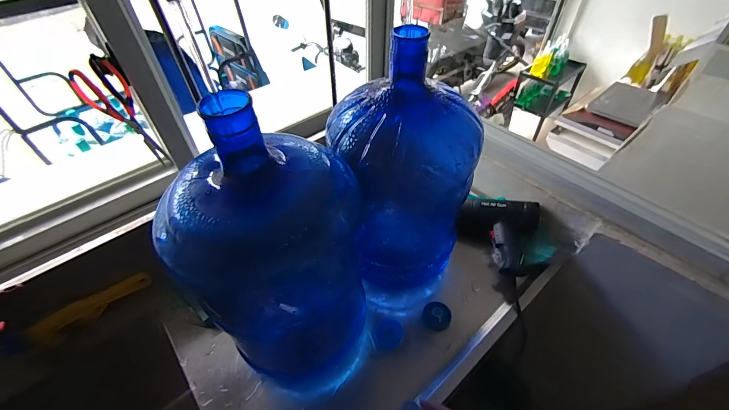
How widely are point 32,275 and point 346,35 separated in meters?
2.594

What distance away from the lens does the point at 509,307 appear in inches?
26.46

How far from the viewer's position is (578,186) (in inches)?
27.45

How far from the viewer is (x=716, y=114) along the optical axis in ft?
3.278

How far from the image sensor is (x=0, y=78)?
1.386 metres

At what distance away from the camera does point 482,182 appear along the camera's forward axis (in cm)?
89.0

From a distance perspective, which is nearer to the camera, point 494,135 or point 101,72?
point 101,72

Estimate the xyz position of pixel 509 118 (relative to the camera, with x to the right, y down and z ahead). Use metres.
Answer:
(0.945, -0.565, 2.159)

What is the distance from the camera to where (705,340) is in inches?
24.42

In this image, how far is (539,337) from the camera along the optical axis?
90.1 cm

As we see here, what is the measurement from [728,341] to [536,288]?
0.308 metres

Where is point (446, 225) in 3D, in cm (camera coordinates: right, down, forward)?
(15.8, 3.9, 63.7)

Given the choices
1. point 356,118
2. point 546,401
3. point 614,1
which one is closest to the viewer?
point 356,118

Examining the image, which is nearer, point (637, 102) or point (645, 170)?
point (645, 170)

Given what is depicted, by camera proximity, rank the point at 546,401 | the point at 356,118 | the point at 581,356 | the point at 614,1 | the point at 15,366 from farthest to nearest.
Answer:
the point at 614,1 → the point at 546,401 → the point at 581,356 → the point at 15,366 → the point at 356,118

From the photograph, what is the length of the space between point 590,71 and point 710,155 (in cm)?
150.2

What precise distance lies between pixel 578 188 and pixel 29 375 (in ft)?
3.695

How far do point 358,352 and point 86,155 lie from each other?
1.868 meters

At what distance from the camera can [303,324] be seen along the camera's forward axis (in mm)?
605

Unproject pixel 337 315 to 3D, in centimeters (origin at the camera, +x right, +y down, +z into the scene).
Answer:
(-5.1, 20.8, 62.1)

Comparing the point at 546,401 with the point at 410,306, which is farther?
the point at 546,401

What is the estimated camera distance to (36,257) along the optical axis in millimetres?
626

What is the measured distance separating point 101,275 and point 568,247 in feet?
3.249
